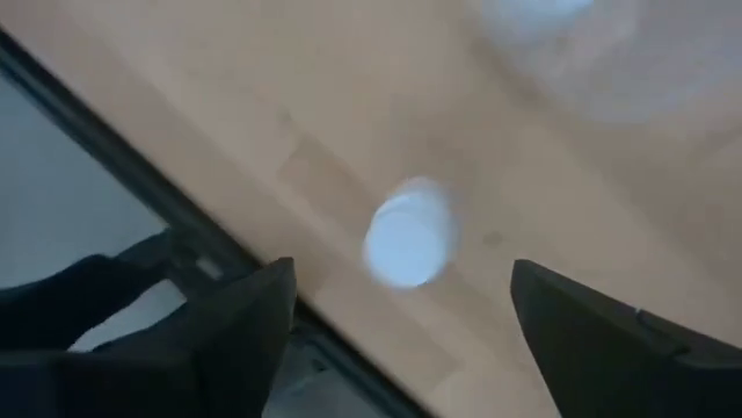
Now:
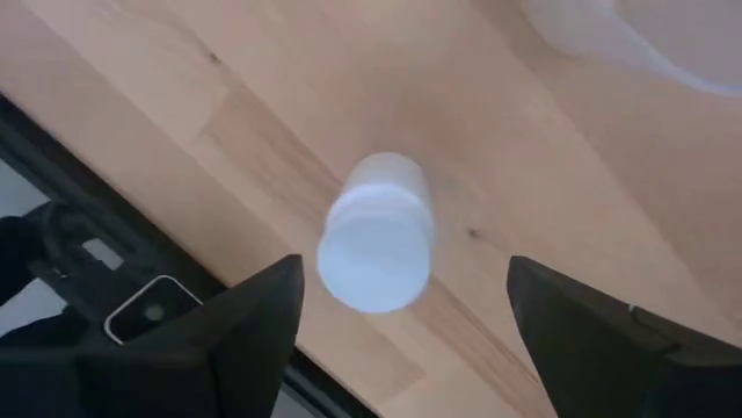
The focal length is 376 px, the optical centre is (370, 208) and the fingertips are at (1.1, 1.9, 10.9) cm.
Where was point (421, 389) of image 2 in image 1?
[459, 381]
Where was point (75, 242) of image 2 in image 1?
[189, 258]
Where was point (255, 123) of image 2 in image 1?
[319, 163]
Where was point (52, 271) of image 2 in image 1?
[174, 280]
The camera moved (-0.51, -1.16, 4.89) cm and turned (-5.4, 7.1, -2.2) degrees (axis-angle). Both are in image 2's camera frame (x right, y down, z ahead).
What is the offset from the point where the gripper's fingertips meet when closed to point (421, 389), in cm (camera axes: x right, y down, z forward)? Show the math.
In image 1: (459, 381)
Lens distortion: small
Without the rotation = (459, 381) rotated by (5.4, -7.1, 2.2) degrees = (403, 339)
Disparity in y = 339 − 389 = -50 px
Pixels from centre = 339 − 208 = 131 px
Depth = (focal length × move down − pixels from centre × move ahead) ÷ disparity = (376 × (-1.16) − 131 × 4.89) ÷ (-50) = (-436.16 − 640.59) ÷ (-50) = -1076.75 ÷ (-50) = 21.5 cm
Right of the camera = (x − centre x) × depth ÷ focal length = (421 − 370) × 21.5 ÷ 376 = 2.9 cm
Down from the camera = (y − centre y) × depth ÷ focal length = (389 − 208) × 21.5 ÷ 376 = 10.3 cm
Offset = (right, down, depth) − fingertips = (2.9, 10.3, 21.5) − (1.1, 1.9, 10.9) = (1.8, 8.4, 10.6) cm
Would closing now pinch that exact spot? no
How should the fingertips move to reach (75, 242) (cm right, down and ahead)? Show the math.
In image 1: (189, 258)
Lens distortion: small
Without the rotation = (189, 258) rotated by (5.4, -7.1, 2.2) degrees = (128, 216)
Disparity in x = 128 − 75 = 53 px
Pixels from centre = 128 − 370 = -242 px
Depth = (focal length × move right − pixels from centre × move ahead) ÷ disparity = (376 × (-0.51) − (-242) × 4.89) ÷ 53 = (-191.76 − (-1183.38)) ÷ 53 = 991.62 ÷ 53 = 18.7 cm
Right of the camera ≈ -14.9 cm
Down from the camera ≈ 1.7 cm
Offset = (right, down, depth) − fingertips = (-14.9, 1.7, 18.7) − (1.1, 1.9, 10.9) = (-16.0, -0.2, 7.8) cm
Would closing now pinch that exact spot? no
